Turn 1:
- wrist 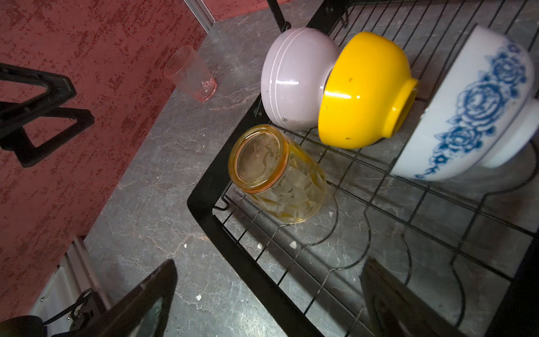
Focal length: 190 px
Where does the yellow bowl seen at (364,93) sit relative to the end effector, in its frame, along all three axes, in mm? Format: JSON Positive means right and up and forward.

{"right_mm": 84, "up_mm": 66, "forward_mm": 103}

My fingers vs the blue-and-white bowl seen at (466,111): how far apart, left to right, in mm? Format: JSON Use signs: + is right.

{"right_mm": 122}

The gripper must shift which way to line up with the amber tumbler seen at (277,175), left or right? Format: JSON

{"value": "right"}

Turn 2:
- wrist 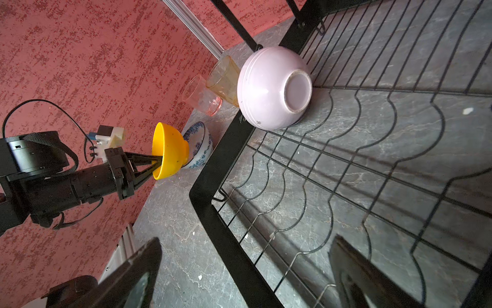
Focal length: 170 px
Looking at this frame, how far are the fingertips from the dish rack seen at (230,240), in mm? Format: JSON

{"value_mm": 170}

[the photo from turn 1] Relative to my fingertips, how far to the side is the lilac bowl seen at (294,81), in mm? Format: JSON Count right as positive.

{"right_mm": 32}

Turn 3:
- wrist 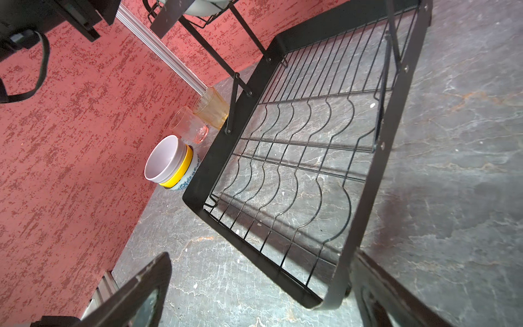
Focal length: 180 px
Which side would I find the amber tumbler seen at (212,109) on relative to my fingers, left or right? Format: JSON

{"value": "left"}

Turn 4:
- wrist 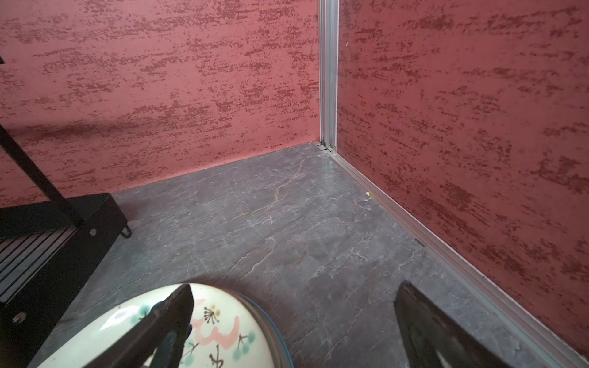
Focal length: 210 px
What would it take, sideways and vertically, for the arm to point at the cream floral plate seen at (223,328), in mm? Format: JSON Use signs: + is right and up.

{"right_mm": -60, "up_mm": -112}

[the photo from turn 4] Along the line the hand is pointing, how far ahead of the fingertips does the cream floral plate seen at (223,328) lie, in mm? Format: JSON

{"value_mm": 50}

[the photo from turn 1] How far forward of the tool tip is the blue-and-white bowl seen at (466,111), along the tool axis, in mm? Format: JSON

{"value_mm": 51}

